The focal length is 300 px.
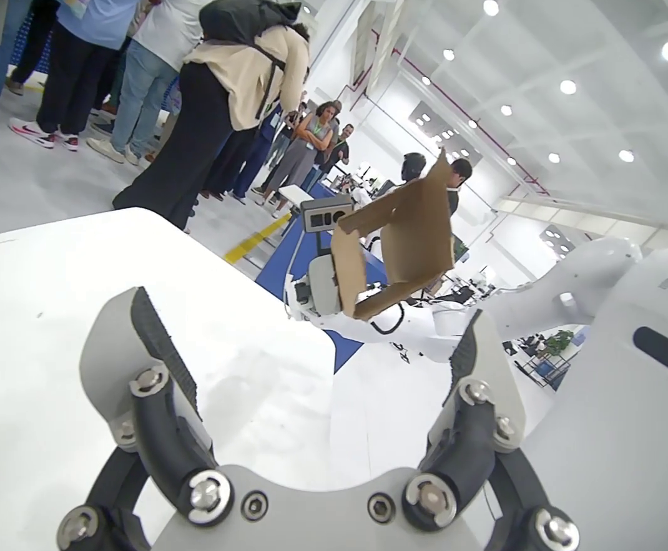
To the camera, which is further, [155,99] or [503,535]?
[155,99]

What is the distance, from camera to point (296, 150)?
3694mm

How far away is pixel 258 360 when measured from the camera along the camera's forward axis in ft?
1.758

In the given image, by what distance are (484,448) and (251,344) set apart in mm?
534

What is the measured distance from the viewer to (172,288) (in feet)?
1.762

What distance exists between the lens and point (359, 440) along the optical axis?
1804mm

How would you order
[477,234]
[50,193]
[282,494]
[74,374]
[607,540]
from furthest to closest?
[477,234] → [50,193] → [74,374] → [607,540] → [282,494]

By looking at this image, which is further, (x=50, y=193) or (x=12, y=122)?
(x=12, y=122)

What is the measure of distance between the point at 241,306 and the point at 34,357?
1.221 feet

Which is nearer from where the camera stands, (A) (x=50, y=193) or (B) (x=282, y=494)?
(B) (x=282, y=494)

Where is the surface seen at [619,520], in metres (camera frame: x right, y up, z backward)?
(0.273, -0.230, -0.250)

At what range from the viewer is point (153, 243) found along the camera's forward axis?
2.003 ft

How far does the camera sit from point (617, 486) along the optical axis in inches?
10.40

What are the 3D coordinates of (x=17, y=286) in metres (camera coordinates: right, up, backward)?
(-0.406, -0.012, -0.339)

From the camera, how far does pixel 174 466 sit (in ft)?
0.197

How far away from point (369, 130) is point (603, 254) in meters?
6.929

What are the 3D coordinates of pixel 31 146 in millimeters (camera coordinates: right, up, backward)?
(-1952, 847, -1753)

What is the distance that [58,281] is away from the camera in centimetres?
38.7

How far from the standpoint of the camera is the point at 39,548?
0.180 meters

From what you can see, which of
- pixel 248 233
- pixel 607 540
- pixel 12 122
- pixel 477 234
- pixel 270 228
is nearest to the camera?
pixel 607 540

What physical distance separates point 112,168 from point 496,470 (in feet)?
9.657

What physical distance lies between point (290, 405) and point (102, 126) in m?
3.415

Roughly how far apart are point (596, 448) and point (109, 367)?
0.434 metres
